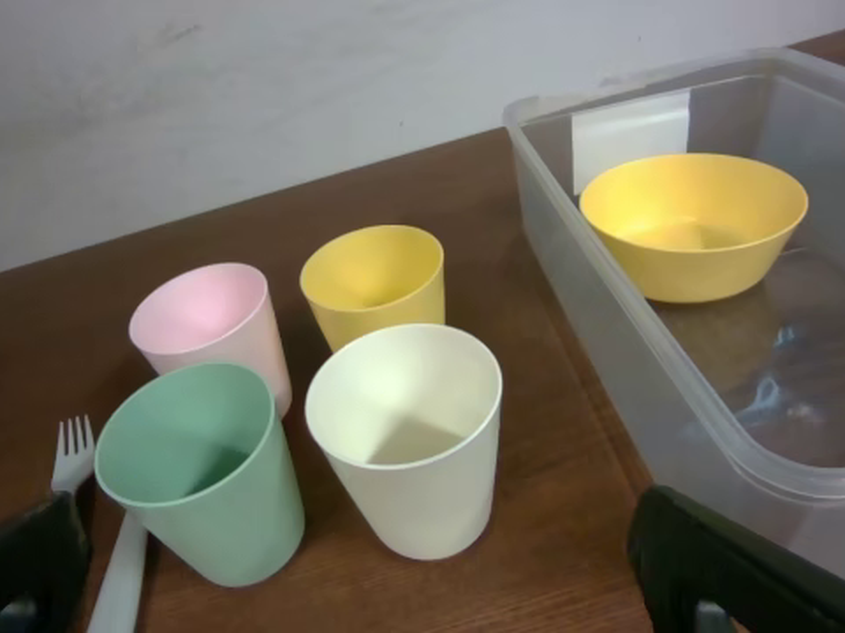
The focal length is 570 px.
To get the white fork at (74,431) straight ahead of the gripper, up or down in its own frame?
Go down.

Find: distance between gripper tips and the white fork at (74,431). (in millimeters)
Around 342 mm, I'd say.

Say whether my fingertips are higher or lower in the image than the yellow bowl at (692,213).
In the image, the fingertips appear lower than the yellow bowl at (692,213).

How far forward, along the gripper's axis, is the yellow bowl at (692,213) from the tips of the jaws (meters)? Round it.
The yellow bowl at (692,213): 0.31 m.

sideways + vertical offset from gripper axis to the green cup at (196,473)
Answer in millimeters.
The gripper should go 86 mm to the left and 127 mm down.

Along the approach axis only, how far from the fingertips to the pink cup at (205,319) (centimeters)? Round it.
That'd be 23 cm.

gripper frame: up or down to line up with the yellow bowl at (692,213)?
Move the gripper down.

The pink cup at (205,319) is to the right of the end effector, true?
No

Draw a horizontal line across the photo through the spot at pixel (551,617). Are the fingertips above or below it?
The fingertips appear above the spot at pixel (551,617) in the photo.

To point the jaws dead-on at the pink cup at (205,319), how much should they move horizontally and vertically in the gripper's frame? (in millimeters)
The sideways and vertical offset from the gripper's axis to the pink cup at (205,319) is 96 mm to the left and 78 mm down.

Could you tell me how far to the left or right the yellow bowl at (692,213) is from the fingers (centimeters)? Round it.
Looks like 22 cm to the right.

